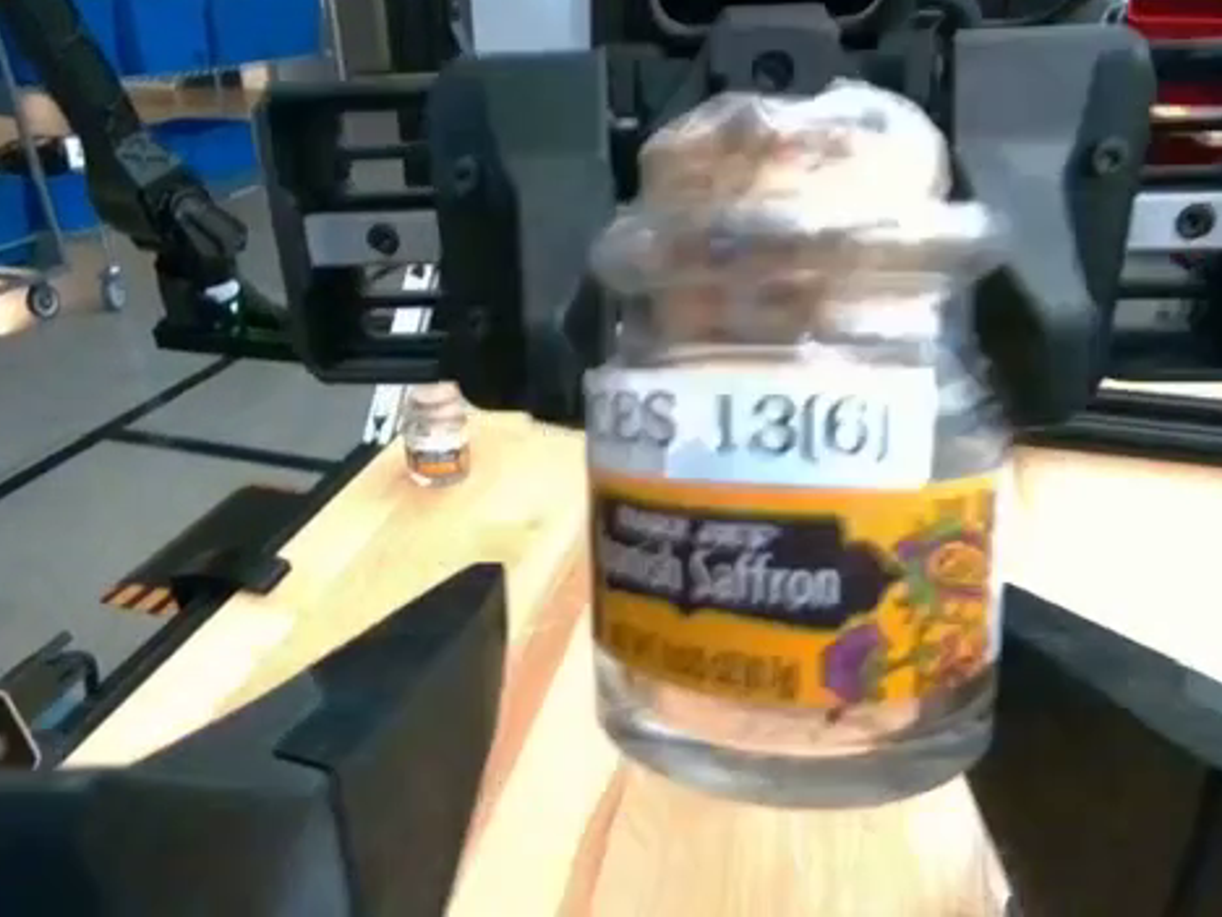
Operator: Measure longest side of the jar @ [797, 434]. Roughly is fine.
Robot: Roughly 6cm.
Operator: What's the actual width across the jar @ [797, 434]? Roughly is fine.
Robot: It's about 4cm across.
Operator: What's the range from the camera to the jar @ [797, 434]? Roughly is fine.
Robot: Around 7cm.
